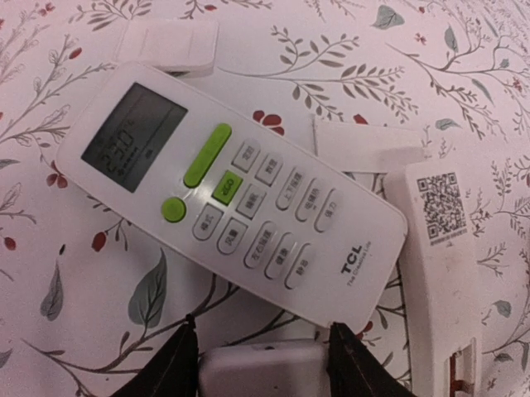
<question>Along the gripper's pointing direction, would the QR label lie beyond a 50 mm advance? Answer yes or no.</question>
<answer>no</answer>
<question>Based on the hand-eye camera, up or down to aim at the QR label? Tell me briefly.</question>
<answer>Up in the wrist-cam view.</answer>
<question>Is the TCL remote beyond where the jaws end up after a 12 mm advance along their pointing direction? Answer yes or no.</question>
<answer>yes</answer>
<question>Which side would I find the TCL remote on relative to my fingers, left or right? Tell me briefly.</question>
<answer>left</answer>
